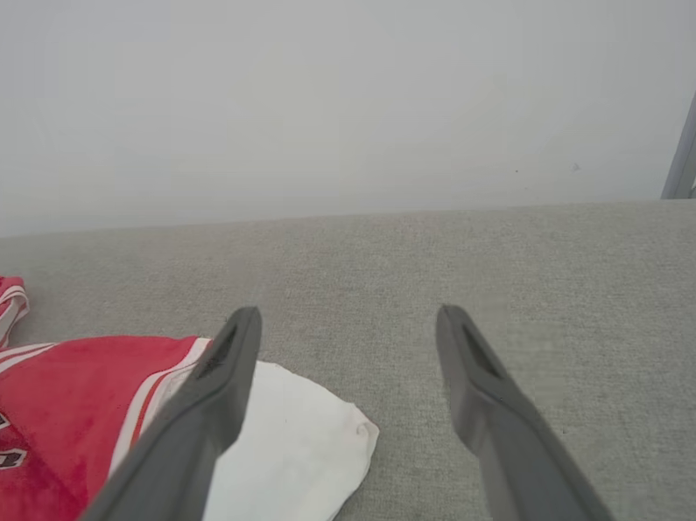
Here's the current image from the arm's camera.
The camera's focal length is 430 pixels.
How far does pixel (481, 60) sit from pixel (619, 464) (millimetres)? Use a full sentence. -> As the crow flies, pixel (619, 464) to pixel (481, 60) is 386 mm.
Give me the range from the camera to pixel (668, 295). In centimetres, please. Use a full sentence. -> Pixel (668, 295) has a depth from the camera of 27.7 cm.
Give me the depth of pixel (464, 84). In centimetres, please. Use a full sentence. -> From where the picture was taken, pixel (464, 84) is about 46.1 cm away.
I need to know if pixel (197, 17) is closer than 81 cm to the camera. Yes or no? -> yes
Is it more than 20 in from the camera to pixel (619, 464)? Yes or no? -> no
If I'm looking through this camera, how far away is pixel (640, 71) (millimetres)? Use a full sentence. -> The distance between the lens and pixel (640, 71) is 438 mm.
